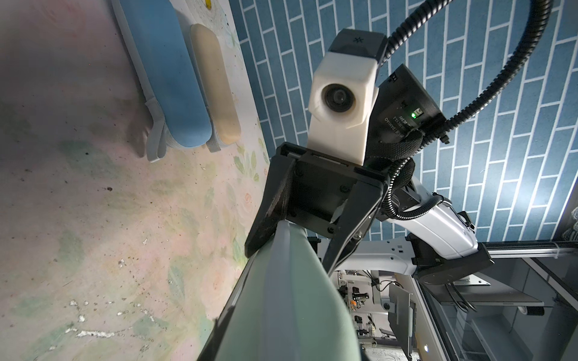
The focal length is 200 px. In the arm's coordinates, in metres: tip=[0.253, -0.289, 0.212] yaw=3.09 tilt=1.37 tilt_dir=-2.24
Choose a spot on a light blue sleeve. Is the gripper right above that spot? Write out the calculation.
Light blue sleeve: pixel (166, 71)
Where the gripper would land: (39, 306)
Gap right in the image ~ -0.001 m
Gap up in the image ~ 0.231 m
Image right, in the arm's axes = (cos(yaw), sin(yaw)) = (cos(3.09), sin(3.09)) = (-0.999, 0.052)
Image up, in the arm's axes = (-sin(yaw), cos(yaw)) = (-0.052, -0.999)
Move = gap right * image right + gap up * image up = -0.001 * (-0.999, 0.052) + 0.231 * (-0.052, -0.999) = (-0.011, -0.231) m
Target = tip + move = (0.253, -0.289) + (-0.011, -0.231) = (0.242, -0.520) m
Length of the move = sqrt((-0.011)**2 + (-0.231)**2) = 0.231 m
Lined up (within 0.02 m)? 0.231 >= 0.02, so no
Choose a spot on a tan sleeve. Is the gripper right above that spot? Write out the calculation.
Tan sleeve: pixel (215, 84)
Where the gripper would land: (39, 306)
Gap right in the image ~ 0.074 m
Gap up in the image ~ 0.301 m
Image right, in the arm's axes = (cos(yaw), sin(yaw)) = (cos(3.09), sin(3.09)) = (-0.999, 0.052)
Image up, in the arm's axes = (-sin(yaw), cos(yaw)) = (-0.052, -0.999)
Move = gap right * image right + gap up * image up = 0.074 * (-0.999, 0.052) + 0.301 * (-0.052, -0.999) = (-0.090, -0.297) m
Target = tip + move = (0.253, -0.289) + (-0.090, -0.297) = (0.163, -0.586) m
Length of the move = sqrt((-0.090)**2 + (-0.297)**2) = 0.310 m
Lined up (within 0.02 m)? 0.310 >= 0.02, so no
